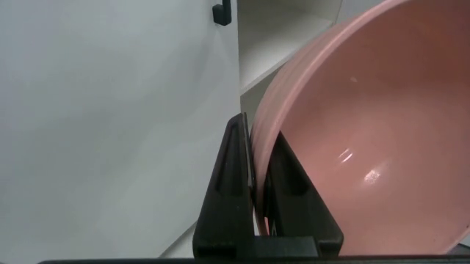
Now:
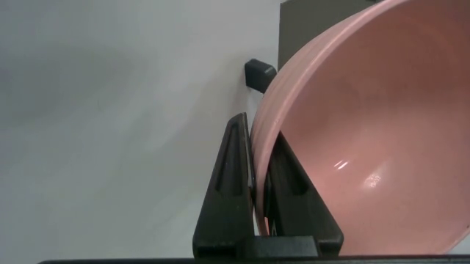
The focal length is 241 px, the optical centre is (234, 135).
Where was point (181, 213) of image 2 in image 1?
[163, 85]
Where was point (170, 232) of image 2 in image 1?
[154, 100]
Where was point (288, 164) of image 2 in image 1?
on the gripper
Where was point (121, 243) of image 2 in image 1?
[113, 96]
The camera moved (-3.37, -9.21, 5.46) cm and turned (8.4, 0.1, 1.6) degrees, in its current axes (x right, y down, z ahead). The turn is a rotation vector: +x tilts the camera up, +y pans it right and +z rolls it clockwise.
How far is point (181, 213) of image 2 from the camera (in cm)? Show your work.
Match in image 1: (163, 85)
Lens distortion: small
Without the rotation = (163, 85) rotated by (-8.4, -0.1, -1.6) degrees = (163, 123)
Disparity in y = 123 - 213 = -90 px
Pixels from centre = 123 - 135 = -12 px
Depth = (focal length · move down - pixels from centre · move ahead) / disparity = (241 · (-9.21) - (-12) · 5.46) / (-90) = (-2219.61 - (-65.52)) / (-90) = -2154.09 / (-90) = 23.9 cm
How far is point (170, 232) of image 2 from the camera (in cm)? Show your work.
Match in image 1: (154, 100)
Lens distortion: small
Without the rotation = (154, 100) rotated by (-8.4, -0.1, -1.6) degrees = (154, 138)
Disparity in y = 138 - 232 = -94 px
Pixels from centre = 138 - 135 = 3 px
Depth = (focal length · move down - pixels from centre · move ahead) / disparity = (241 · (-9.21) - 3 · 5.46) / (-94) = (-2219.61 - 16.38) / (-94) = -2235.99 / (-94) = 23.8 cm
